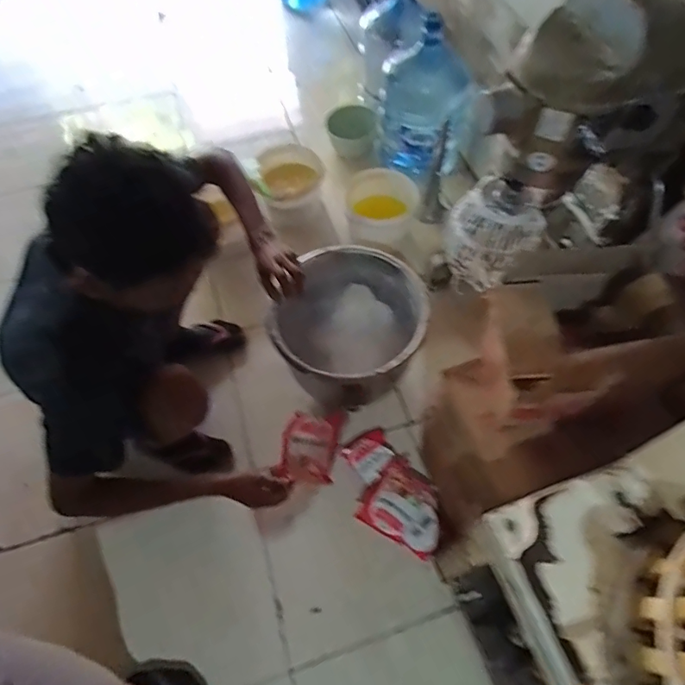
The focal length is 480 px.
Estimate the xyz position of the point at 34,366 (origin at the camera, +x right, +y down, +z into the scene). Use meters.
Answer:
(-0.488, 0.036, 0.777)

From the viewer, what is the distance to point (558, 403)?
695 millimetres

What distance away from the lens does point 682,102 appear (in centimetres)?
71.6

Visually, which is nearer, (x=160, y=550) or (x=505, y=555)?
(x=505, y=555)

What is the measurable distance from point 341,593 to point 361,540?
113 mm

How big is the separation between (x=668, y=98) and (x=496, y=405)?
52.7cm

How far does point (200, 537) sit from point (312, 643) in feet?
1.084

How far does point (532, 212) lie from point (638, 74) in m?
0.415

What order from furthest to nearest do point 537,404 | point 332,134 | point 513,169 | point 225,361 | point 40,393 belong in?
1. point 332,134
2. point 225,361
3. point 513,169
4. point 40,393
5. point 537,404

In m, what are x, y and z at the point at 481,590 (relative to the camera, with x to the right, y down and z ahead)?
(0.264, 0.467, 0.936)

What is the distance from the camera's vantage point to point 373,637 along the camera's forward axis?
1.017 metres

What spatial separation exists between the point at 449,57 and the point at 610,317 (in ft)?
3.530

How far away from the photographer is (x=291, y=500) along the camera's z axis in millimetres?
1144

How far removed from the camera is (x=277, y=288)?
934mm

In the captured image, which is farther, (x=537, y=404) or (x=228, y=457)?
(x=228, y=457)

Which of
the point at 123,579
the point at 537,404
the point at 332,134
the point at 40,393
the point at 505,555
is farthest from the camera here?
the point at 332,134

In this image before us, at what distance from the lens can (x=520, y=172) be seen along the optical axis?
880 millimetres

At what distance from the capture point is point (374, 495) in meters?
1.076

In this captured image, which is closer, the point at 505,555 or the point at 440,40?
the point at 505,555

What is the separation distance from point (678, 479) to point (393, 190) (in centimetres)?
109.4

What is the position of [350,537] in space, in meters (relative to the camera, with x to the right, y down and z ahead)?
(0.019, 0.434, 1.102)

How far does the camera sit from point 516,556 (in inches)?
23.26

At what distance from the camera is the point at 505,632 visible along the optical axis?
89.6cm
